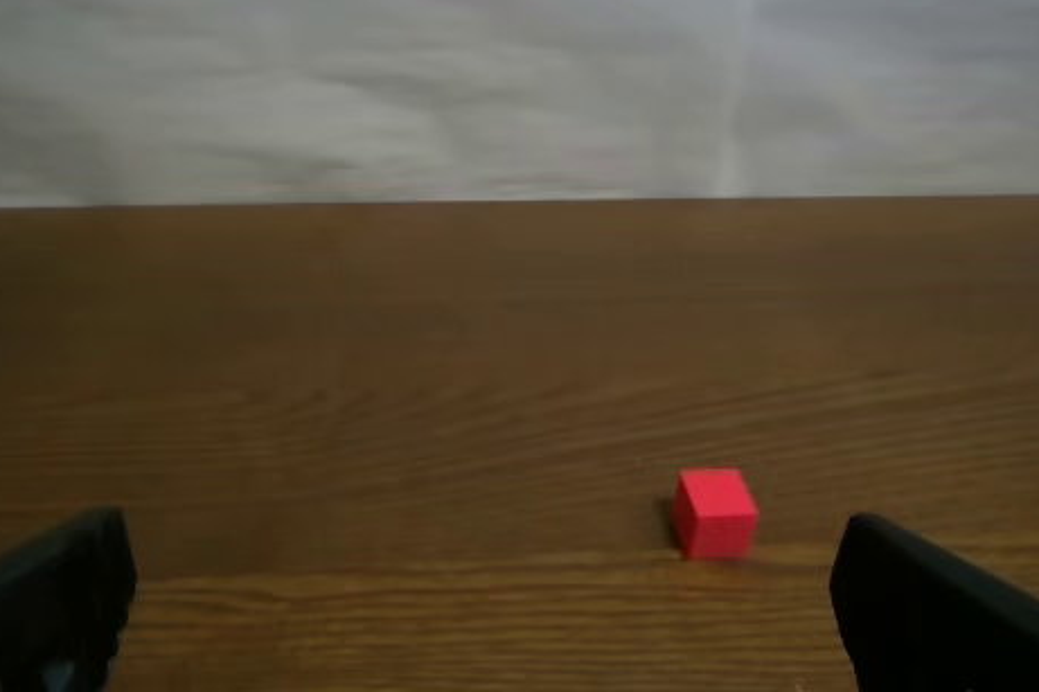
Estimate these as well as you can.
- Determine whether the red cube is wider than 7cm. Reply YES or NO.
- NO
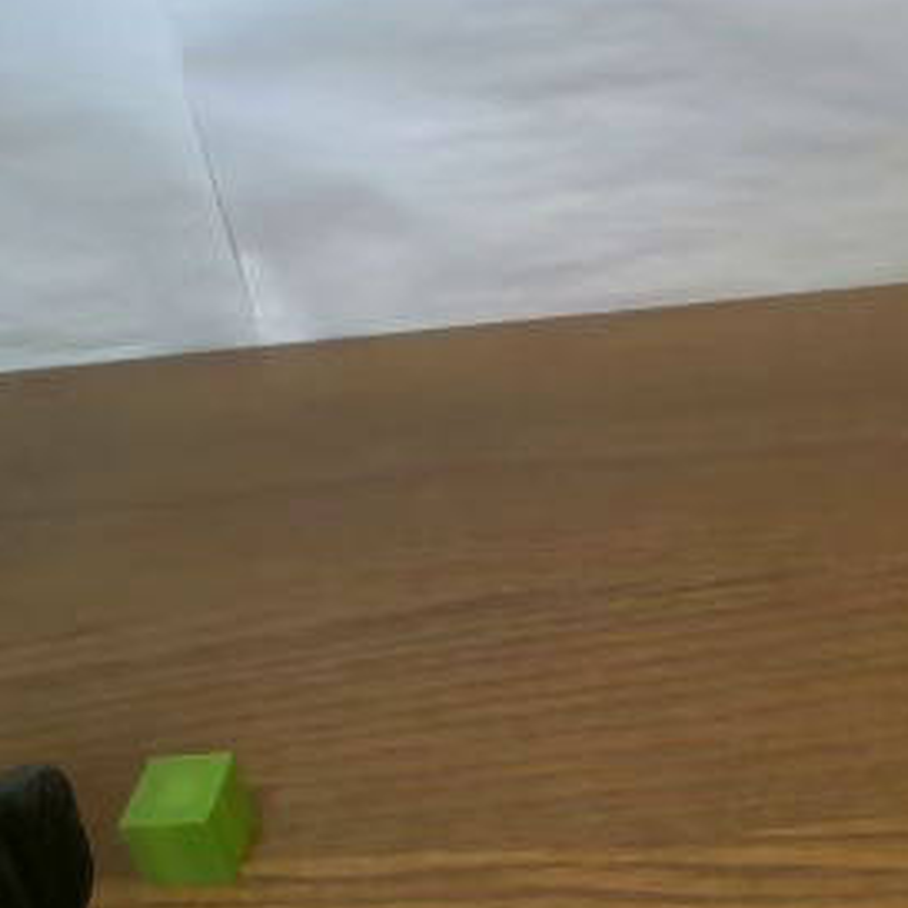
- Determine whether the green cube is wider than 9cm. Reply YES or NO.
- NO
